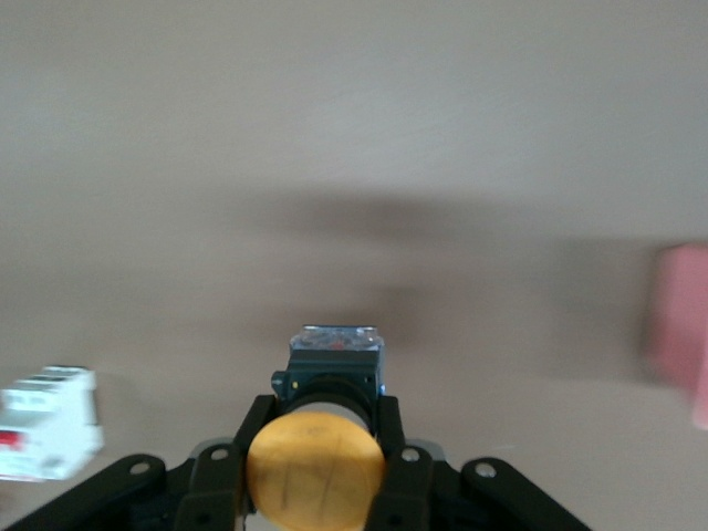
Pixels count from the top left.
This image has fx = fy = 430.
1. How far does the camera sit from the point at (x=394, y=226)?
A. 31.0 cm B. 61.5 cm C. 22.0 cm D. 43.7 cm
A. 31.0 cm
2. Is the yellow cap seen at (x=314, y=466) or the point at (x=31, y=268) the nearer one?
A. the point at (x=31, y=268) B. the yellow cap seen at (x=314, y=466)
B. the yellow cap seen at (x=314, y=466)
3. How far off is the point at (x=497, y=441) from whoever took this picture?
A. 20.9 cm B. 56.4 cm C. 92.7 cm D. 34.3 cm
D. 34.3 cm
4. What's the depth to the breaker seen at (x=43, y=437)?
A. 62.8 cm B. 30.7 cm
B. 30.7 cm
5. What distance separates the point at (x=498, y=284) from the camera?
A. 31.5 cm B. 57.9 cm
A. 31.5 cm
